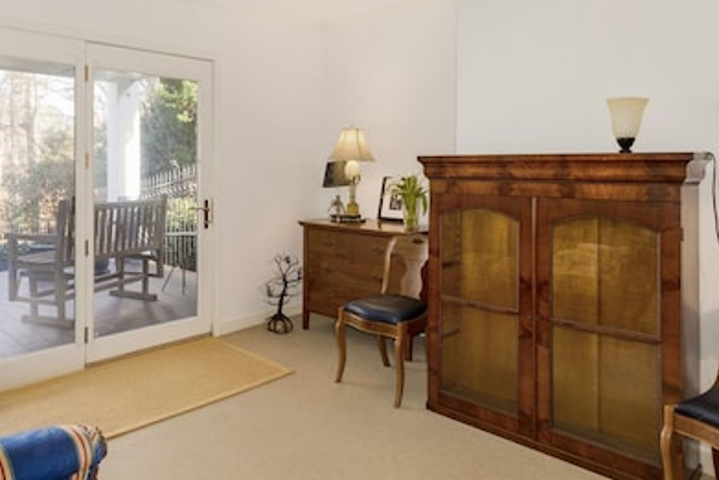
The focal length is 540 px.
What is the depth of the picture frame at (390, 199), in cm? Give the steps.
Opposite edges: (392, 176), (390, 221)
Actual size ≈ 35.8 cm
Size in pixels = √((392 - 390)² + (221 - 176)²) = 45 px
Distance from the camera = focal length × actual size / size in pixels = 540 × 35.8 / 45 = 429.6 cm
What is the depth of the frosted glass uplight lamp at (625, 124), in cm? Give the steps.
Opposite edges: (627, 96), (627, 153)
Actual size ≈ 24.4 cm
Size in pixels = 153 - 96 = 57 px
Distance from the camera = focal length × actual size / size in pixels = 540 × 24.4 / 57 = 231.2 cm
